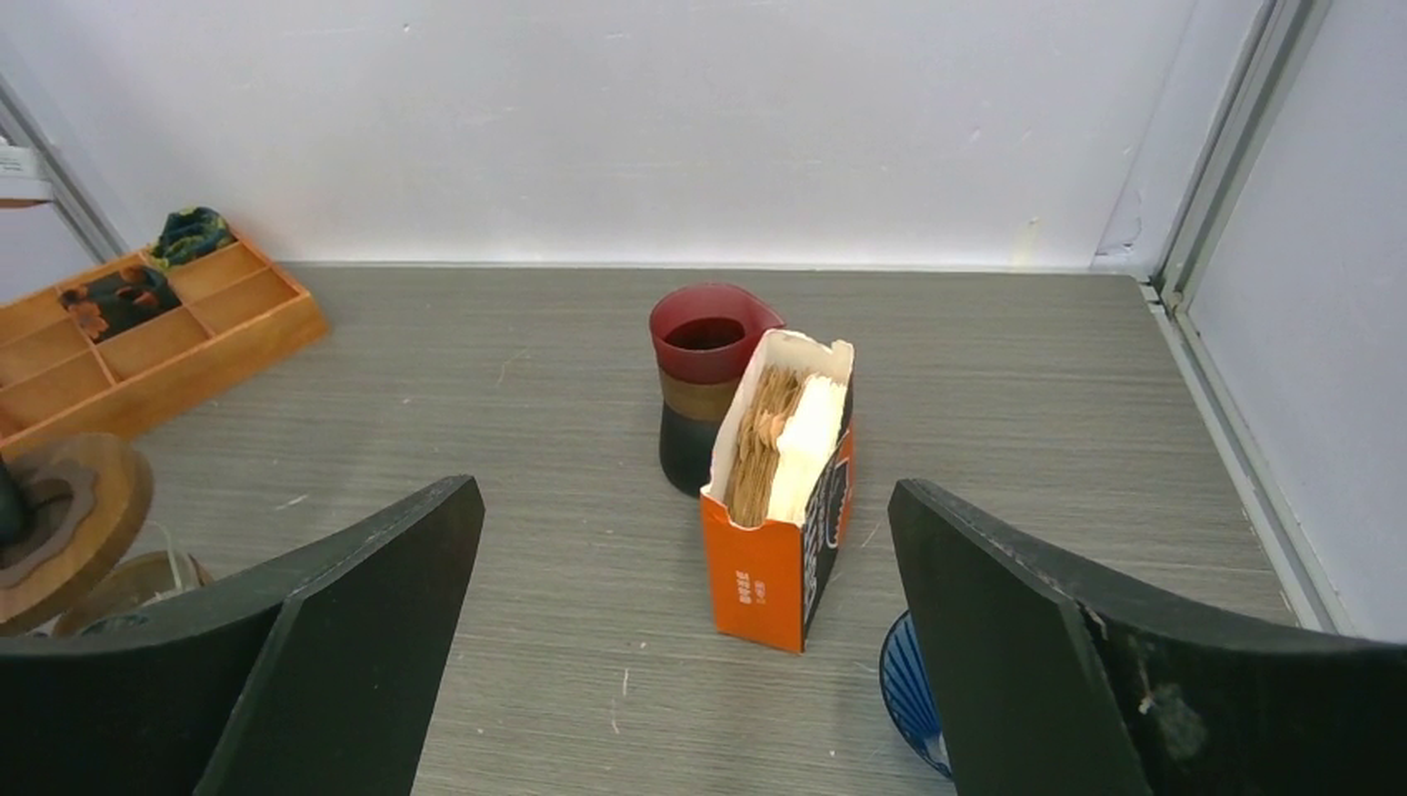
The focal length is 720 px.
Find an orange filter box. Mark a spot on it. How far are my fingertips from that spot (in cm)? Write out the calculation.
Where the fingertips would meet: pixel (680, 494), depth: about 14.9 cm
Orange filter box: pixel (774, 559), depth: about 35.1 cm
Forward = object depth - fingertip depth = 35.1 - 14.9 = 20.2 cm
Right of the fingertips: about 4.2 cm
Down from the fingertips: about 5.6 cm
Distance = sqrt(forward^2 + right^2 + down^2) = sqrt(20.2^2 + 4.2^2 + 5.6^2) = 21.4 cm
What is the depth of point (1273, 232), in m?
0.541
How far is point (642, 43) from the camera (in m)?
0.623
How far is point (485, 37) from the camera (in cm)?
64.1
